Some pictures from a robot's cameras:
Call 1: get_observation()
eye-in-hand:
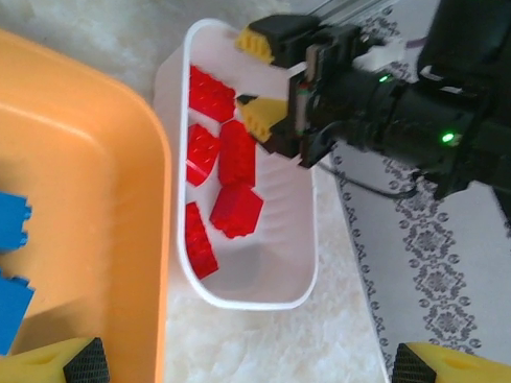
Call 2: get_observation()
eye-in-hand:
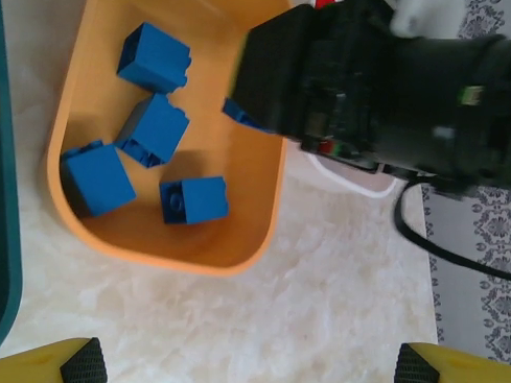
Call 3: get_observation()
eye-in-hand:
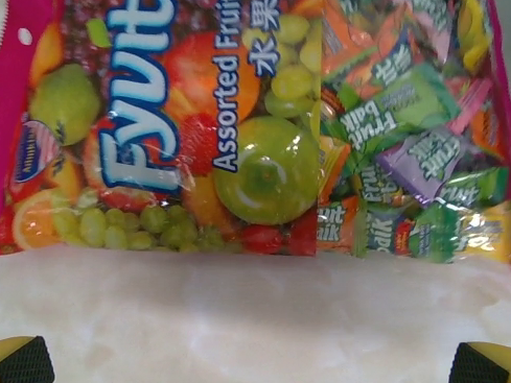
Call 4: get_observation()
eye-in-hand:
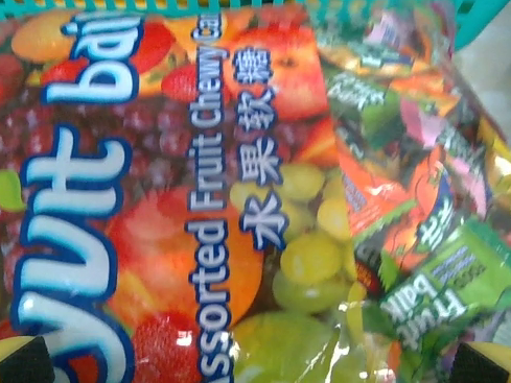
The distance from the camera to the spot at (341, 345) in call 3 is 6.8 inches.
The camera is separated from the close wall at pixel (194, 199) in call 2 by 11.7 inches.
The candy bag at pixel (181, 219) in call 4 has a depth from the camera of 4.2 inches.
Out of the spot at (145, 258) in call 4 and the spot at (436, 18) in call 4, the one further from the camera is the spot at (436, 18) in call 4.
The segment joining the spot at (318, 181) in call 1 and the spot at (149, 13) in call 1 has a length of 11.1 inches.
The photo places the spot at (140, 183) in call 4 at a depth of 4.5 inches.
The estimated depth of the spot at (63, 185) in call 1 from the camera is 11.5 inches.
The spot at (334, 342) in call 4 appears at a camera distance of 3.9 inches.
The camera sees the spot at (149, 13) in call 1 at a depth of 15.5 inches.
